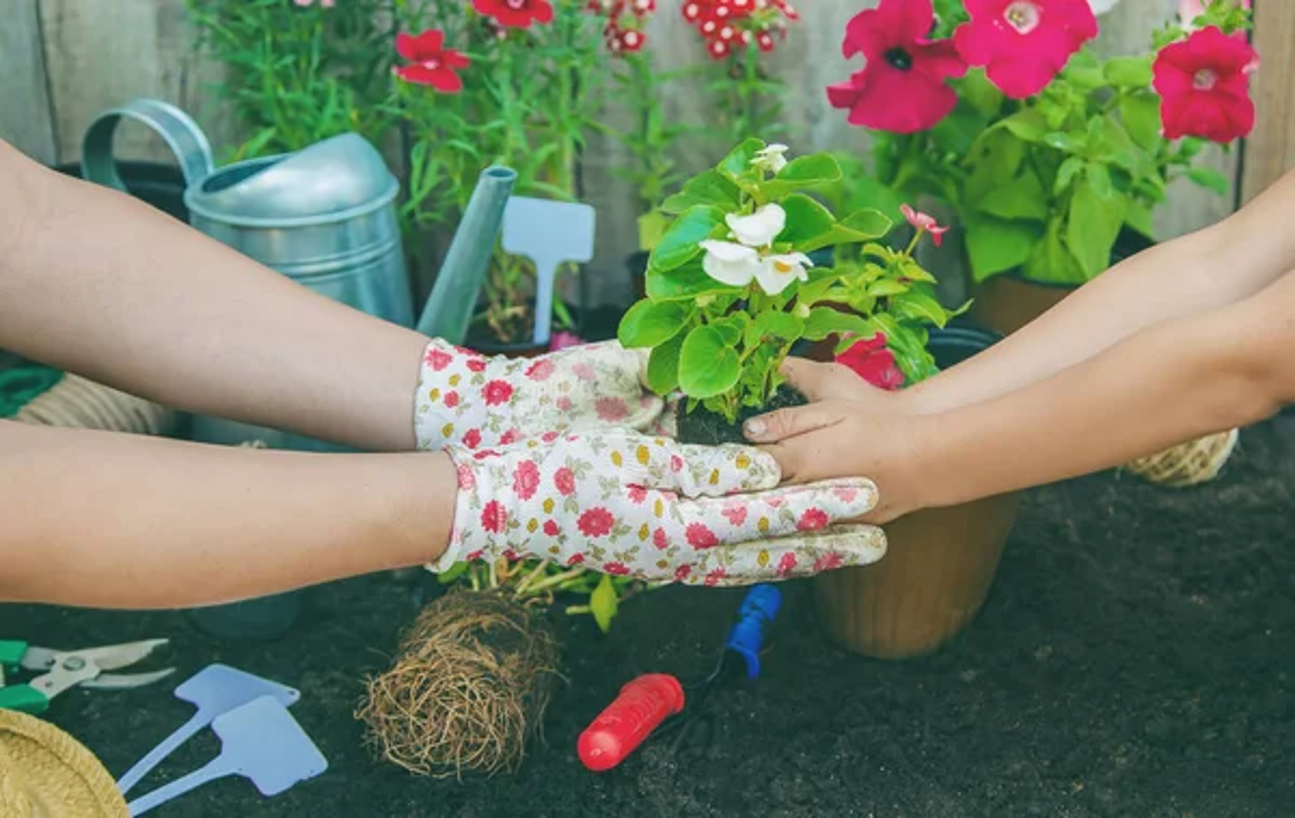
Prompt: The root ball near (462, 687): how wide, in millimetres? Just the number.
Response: 110

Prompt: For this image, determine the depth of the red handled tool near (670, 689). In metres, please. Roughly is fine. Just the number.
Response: 1.23

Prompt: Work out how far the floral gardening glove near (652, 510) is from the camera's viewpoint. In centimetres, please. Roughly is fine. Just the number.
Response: 114

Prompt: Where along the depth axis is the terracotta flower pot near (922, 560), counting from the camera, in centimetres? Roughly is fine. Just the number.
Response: 126

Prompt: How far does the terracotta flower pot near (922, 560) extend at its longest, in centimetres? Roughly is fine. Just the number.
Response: 19

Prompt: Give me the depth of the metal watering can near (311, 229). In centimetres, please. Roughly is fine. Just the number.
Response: 136

